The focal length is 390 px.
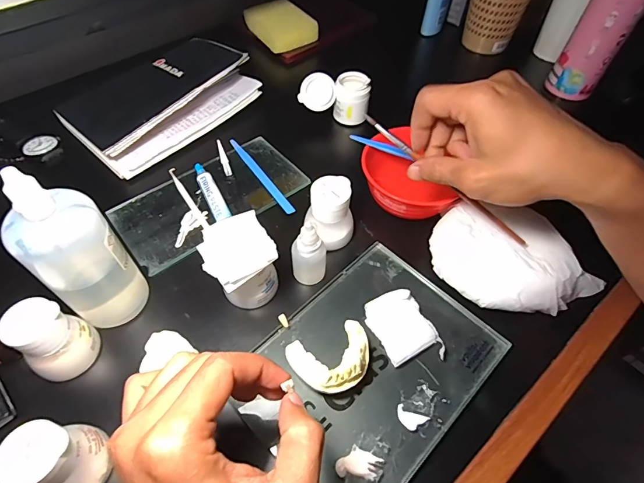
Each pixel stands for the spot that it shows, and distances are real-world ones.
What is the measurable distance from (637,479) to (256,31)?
4.210 feet

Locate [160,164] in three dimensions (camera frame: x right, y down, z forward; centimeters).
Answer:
(-19.1, -9.1, 45.2)

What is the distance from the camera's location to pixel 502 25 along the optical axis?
0.582 m

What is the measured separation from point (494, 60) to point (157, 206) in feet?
1.911

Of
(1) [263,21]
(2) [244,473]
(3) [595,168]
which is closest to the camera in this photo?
(2) [244,473]

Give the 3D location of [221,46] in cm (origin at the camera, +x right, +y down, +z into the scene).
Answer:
(-13.2, -25.3, 50.6)

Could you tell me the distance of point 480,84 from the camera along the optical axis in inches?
10.45

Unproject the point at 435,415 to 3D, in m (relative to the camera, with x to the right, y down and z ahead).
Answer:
(0.086, 0.132, 0.293)

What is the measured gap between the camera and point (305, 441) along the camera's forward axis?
188 mm

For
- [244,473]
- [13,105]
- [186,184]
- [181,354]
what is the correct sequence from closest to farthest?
[244,473], [181,354], [186,184], [13,105]

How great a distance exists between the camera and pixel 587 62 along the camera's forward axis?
508mm

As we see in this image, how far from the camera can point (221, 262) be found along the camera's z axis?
302 millimetres

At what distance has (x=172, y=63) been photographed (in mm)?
500

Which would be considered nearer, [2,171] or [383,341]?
[2,171]

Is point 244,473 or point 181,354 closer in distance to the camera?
point 244,473

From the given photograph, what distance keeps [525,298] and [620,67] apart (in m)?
0.424

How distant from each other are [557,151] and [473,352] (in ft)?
0.562

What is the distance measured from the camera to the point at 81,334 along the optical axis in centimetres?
30.6

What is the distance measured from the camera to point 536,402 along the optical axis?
30.5 centimetres

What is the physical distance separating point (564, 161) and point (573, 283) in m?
0.145

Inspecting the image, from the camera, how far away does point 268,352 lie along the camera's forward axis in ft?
1.052

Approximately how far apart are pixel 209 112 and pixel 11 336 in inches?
13.12

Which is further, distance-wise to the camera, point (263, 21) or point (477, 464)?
point (263, 21)
